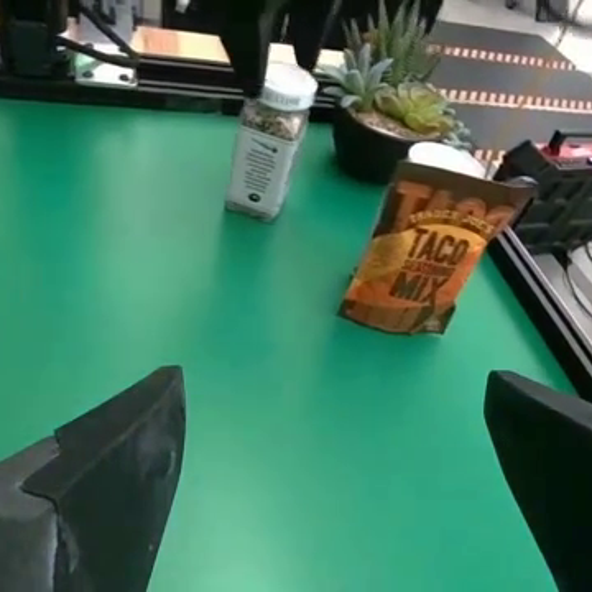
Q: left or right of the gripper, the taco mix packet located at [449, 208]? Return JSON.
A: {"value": "right"}
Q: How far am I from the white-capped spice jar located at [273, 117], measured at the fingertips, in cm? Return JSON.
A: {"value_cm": 28.7}
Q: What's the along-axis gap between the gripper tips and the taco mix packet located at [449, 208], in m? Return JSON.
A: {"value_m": 0.205}
